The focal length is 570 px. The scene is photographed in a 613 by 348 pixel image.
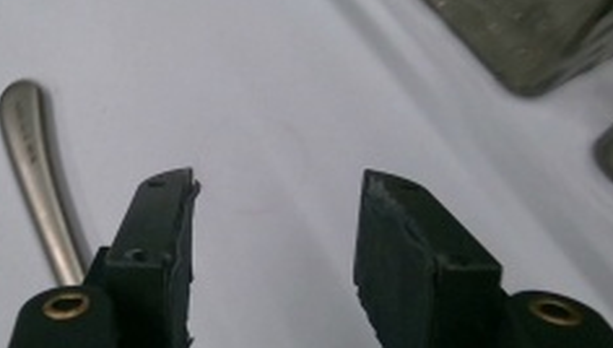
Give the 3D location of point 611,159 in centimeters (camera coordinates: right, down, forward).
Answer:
(9.9, -0.5, 20.1)

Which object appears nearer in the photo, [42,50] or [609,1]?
[609,1]

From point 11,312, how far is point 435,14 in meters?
0.191

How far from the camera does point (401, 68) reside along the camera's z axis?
0.221 meters

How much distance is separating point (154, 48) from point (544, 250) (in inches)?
6.17

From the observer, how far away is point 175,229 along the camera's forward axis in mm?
79

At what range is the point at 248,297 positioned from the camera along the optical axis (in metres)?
0.178

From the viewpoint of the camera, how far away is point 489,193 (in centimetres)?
19.9

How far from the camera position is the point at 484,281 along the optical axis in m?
0.073

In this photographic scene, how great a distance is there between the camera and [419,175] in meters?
0.201

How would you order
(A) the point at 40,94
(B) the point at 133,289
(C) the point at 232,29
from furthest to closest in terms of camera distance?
(C) the point at 232,29, (A) the point at 40,94, (B) the point at 133,289

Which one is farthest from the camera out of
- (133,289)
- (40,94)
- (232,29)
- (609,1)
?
(232,29)

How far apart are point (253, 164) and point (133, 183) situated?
4.3 centimetres

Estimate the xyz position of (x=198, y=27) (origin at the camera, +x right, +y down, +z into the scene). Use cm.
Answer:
(-4.4, -6.0, 22.5)

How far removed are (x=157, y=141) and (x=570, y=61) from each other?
0.143m

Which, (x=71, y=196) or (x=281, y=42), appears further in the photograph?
(x=281, y=42)

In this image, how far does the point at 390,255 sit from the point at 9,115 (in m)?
0.170

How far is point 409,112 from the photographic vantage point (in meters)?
0.212

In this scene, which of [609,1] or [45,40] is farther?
[45,40]

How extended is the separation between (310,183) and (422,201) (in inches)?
4.27

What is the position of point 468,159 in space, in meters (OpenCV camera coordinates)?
(0.055, -0.005, 0.205)

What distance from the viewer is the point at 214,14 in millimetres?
229

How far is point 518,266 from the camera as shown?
18.9 centimetres
